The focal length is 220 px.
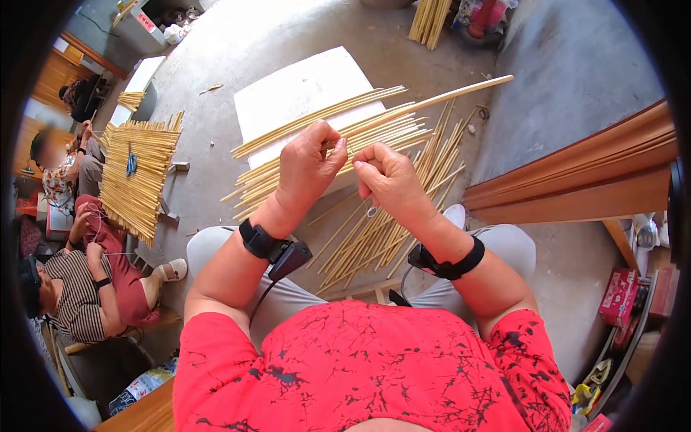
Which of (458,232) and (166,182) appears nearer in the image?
(458,232)

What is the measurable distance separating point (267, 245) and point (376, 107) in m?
0.48

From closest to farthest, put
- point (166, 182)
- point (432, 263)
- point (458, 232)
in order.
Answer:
point (458, 232) < point (432, 263) < point (166, 182)

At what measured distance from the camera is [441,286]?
41.4 centimetres

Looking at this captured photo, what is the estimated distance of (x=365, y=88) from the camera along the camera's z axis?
0.56m

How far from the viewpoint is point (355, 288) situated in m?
0.76

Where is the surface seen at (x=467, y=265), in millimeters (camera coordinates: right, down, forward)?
(154, 67, 247)

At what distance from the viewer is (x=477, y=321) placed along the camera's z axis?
0.931ft

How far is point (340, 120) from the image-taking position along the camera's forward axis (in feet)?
1.84

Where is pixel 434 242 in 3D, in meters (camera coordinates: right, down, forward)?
(0.106, 0.035, 0.252)

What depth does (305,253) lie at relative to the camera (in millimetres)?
294

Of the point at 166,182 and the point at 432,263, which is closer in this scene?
the point at 432,263

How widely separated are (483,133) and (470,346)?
2.923 feet

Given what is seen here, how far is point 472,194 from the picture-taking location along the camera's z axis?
0.71 metres

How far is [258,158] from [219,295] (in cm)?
41.9

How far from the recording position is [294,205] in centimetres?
26.3

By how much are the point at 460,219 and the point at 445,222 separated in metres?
0.55

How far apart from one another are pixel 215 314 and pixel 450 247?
313 millimetres

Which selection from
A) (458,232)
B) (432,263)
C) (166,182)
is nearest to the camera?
(458,232)

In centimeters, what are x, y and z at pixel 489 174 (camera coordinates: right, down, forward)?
(47.6, -13.0, 62.0)

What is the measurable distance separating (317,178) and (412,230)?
12.9 cm

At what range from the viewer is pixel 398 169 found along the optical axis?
0.803ft
